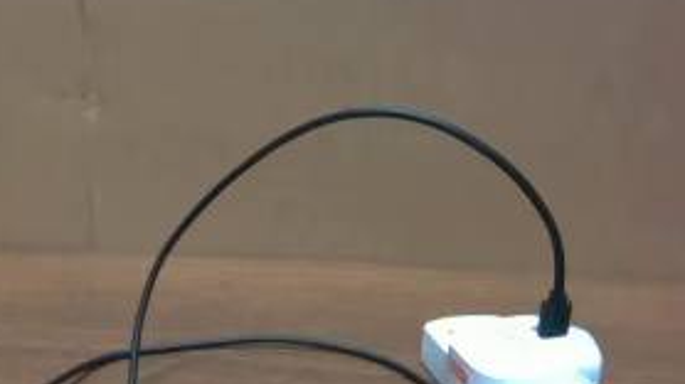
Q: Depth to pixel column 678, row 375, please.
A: 50.6 cm
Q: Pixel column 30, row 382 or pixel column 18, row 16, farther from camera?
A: Pixel column 18, row 16
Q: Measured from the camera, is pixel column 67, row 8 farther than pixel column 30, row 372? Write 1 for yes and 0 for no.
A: 1
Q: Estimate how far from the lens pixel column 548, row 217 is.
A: 39.4 cm
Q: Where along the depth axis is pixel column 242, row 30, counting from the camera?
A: 58.3 cm
